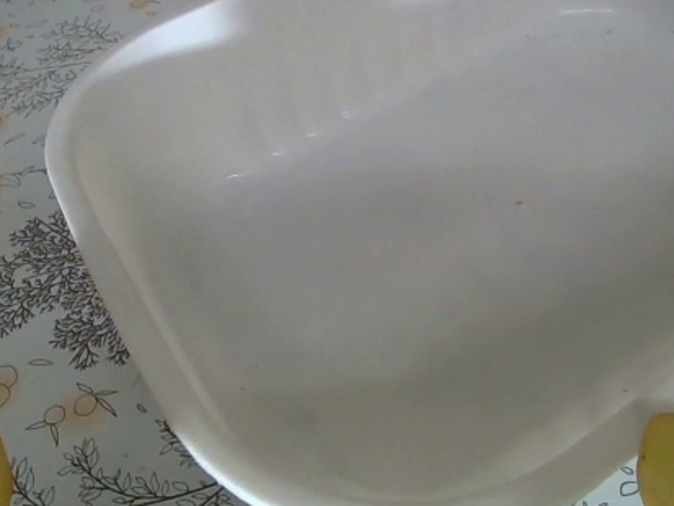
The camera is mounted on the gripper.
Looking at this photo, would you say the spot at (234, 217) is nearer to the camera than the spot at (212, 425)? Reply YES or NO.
NO.
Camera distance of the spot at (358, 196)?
0.216 metres.
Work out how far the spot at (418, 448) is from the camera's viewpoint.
0.164 metres.
